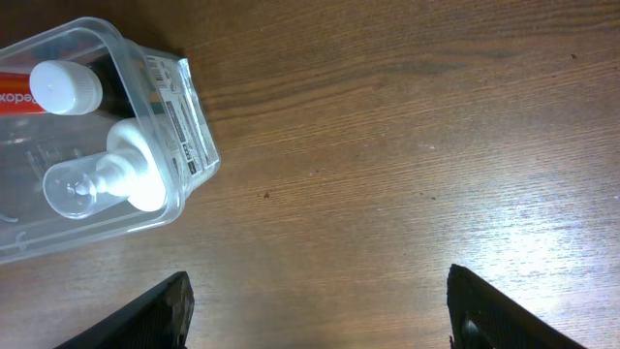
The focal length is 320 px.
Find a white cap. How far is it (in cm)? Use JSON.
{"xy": [65, 83], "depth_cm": 17.5}
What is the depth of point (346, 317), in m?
0.326
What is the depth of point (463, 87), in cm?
25.2
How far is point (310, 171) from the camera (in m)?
0.289
